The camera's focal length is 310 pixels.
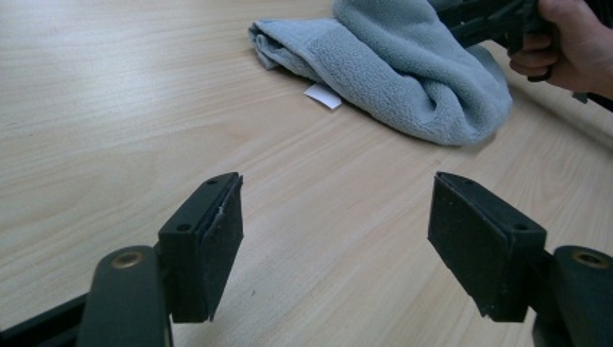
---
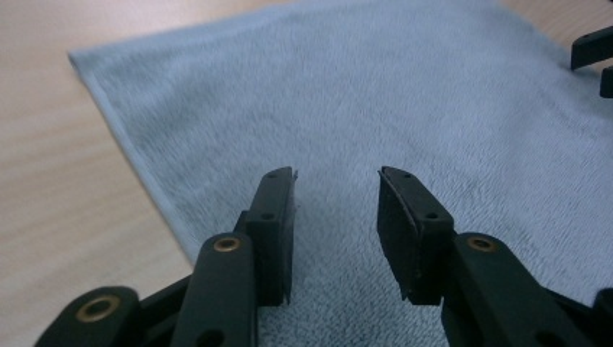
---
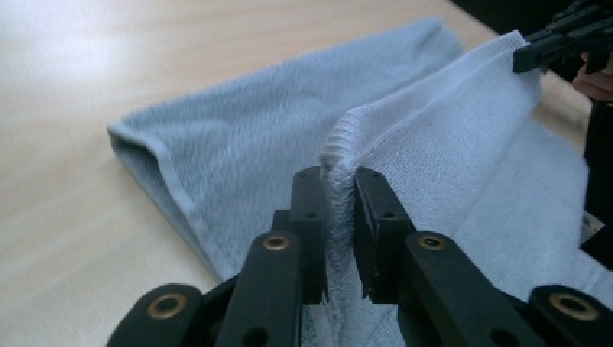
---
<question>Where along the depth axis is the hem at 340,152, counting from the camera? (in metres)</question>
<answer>0.125 m</answer>
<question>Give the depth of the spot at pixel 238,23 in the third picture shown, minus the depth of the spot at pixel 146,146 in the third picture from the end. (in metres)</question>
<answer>0.087 m</answer>
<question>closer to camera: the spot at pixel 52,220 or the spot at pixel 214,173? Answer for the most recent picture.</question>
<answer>The spot at pixel 52,220</answer>
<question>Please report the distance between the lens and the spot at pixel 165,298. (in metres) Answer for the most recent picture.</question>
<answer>0.058 m</answer>
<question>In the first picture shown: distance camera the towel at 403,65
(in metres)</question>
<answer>0.263 m</answer>
